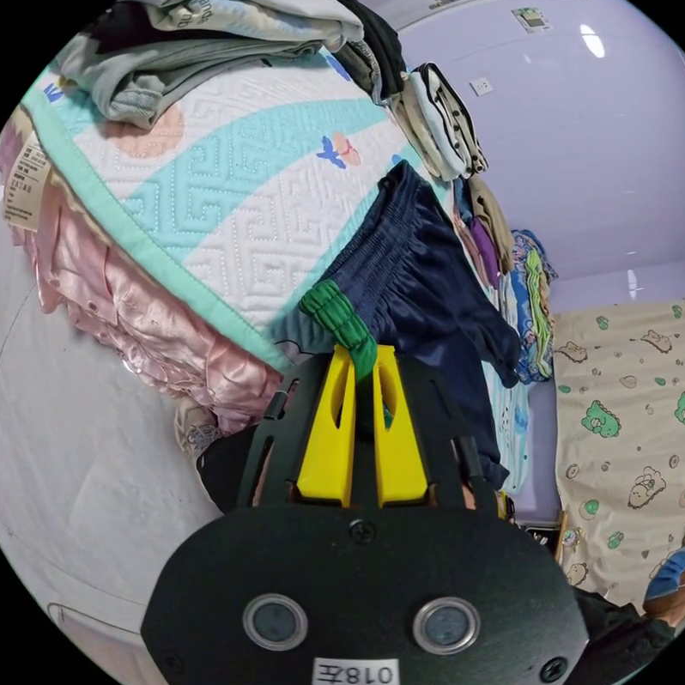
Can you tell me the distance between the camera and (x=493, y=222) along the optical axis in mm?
826

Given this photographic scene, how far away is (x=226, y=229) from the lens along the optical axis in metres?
0.214

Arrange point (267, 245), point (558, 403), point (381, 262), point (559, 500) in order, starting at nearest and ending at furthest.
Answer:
point (267, 245) → point (381, 262) → point (559, 500) → point (558, 403)

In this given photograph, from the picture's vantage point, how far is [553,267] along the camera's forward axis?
6.154ft

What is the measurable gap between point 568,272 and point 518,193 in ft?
3.635

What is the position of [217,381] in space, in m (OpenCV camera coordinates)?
(-0.179, 0.054, 0.319)

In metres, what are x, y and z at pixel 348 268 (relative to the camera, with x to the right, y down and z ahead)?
(0.007, -0.094, 0.299)

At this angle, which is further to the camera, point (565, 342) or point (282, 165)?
point (565, 342)

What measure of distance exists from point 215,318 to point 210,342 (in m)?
0.068

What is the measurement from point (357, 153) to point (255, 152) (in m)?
0.240

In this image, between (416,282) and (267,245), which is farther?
(416,282)

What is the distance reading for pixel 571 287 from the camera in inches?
70.72

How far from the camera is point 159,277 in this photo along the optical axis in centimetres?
18.7

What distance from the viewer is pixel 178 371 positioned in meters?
0.436

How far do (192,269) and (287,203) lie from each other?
0.129m

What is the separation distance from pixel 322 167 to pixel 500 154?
2168mm

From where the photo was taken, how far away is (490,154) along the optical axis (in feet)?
4.620

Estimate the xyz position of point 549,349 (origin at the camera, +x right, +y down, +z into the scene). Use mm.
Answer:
(1749, 57, 1566)

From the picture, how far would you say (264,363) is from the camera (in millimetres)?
302

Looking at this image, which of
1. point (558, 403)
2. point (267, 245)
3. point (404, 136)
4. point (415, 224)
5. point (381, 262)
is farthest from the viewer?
point (558, 403)

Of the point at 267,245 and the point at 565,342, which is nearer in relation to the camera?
the point at 267,245

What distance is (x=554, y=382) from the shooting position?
1.565 metres

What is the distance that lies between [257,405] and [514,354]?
4.330ft
